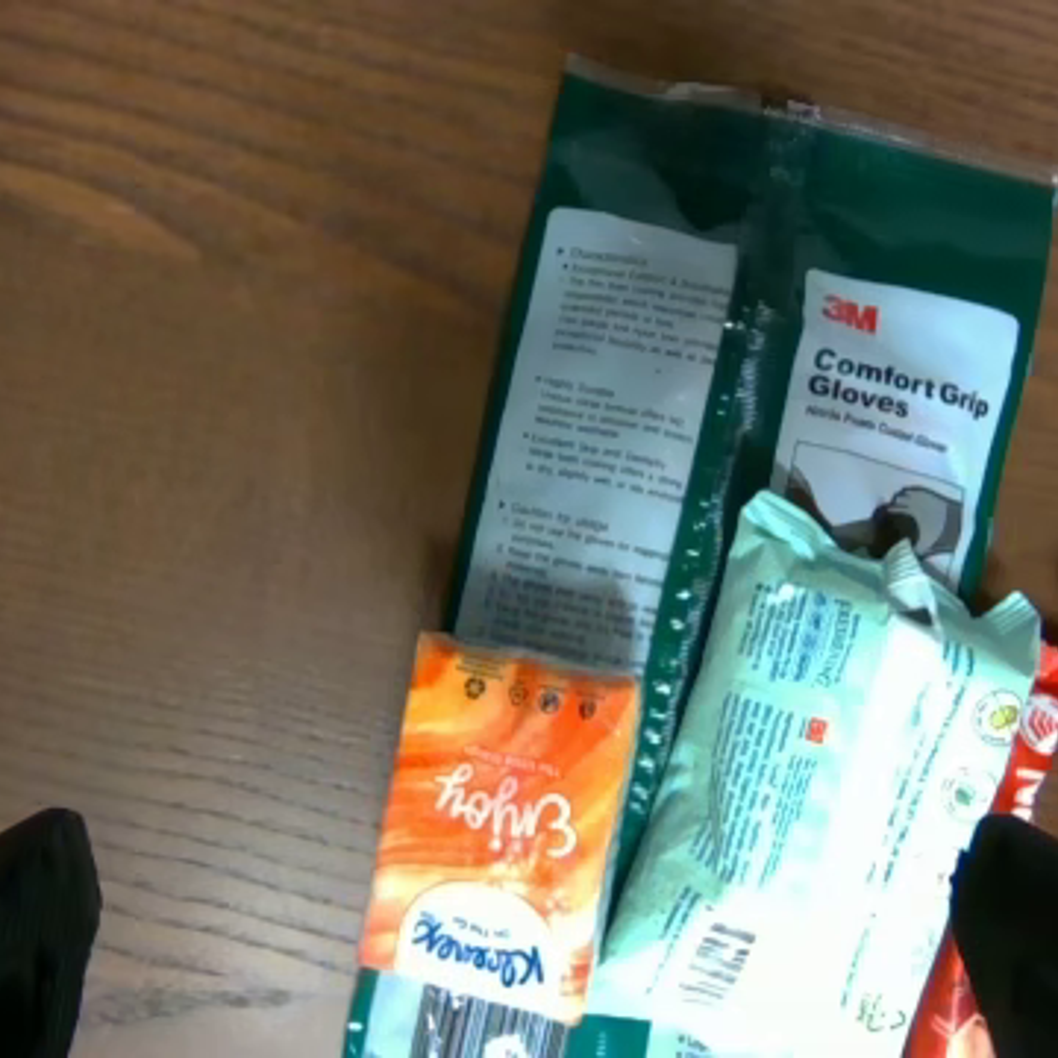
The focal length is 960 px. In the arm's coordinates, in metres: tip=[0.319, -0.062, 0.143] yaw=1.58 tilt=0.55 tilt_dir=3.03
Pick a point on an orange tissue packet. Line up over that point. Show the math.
Orange tissue packet: at (501, 818)
Going straight down, the gripper lands at: (477, 734)
Offset right in the image ≈ 0.005 m
Offset up in the image ≈ -0.017 m
Image right, in the arm's axes = (cos(yaw), sin(yaw)) = (cos(1.58), sin(1.58)) = (-0.009, 1.000)
Image up, in the arm's axes = (-sin(yaw), cos(yaw)) = (-1.000, -0.009)
Move = offset right * image right + offset up * image up = 0.005 * (-0.009, 1.000) + (-0.017) * (-1.000, -0.009) = (0.017, 0.005) m
New position = tip + move = (0.319, -0.062) + (0.017, 0.005) = (0.336, -0.057) m
Length of the move = sqrt(0.017^2 + 0.005^2) = 0.018 m
Lined up already (within 0.02 m)? 0.018 < 0.02, so yes
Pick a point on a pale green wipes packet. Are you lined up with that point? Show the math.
Pale green wipes packet: at (859, 689)
Going straight down, the gripper lands at: (477, 734)
Offset right in the image ≈ 0.085 m
Offset up in the image ≈ 0.009 m
Image right, in the arm's axes = (cos(yaw), sin(yaw)) = (cos(1.58), sin(1.58)) = (-0.009, 1.000)
Image up, in the arm's axes = (-sin(yaw), cos(yaw)) = (-1.000, -0.009)
Move = offset right * image right + offset up * image up = 0.085 * (-0.009, 1.000) + 0.009 * (-1.000, -0.009) = (-0.010, 0.085) m
New position = tip + move = (0.319, -0.062) + (-0.010, 0.085) = (0.309, 0.023) m
Length of the move = sqrt((-0.010)^2 + 0.085^2) = 0.086 m
Lined up (within 0.02 m)? 0.086 >= 0.02, so no
